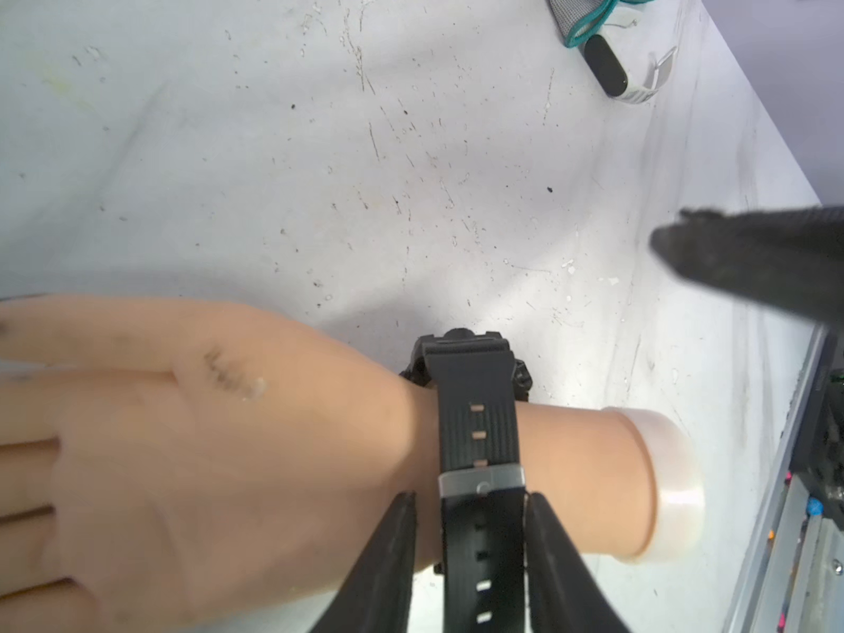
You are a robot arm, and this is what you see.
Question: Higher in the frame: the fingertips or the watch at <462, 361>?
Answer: the watch at <462, 361>

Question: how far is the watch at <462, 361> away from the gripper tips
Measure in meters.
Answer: 0.038

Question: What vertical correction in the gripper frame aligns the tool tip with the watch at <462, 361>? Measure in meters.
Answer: 0.030 up

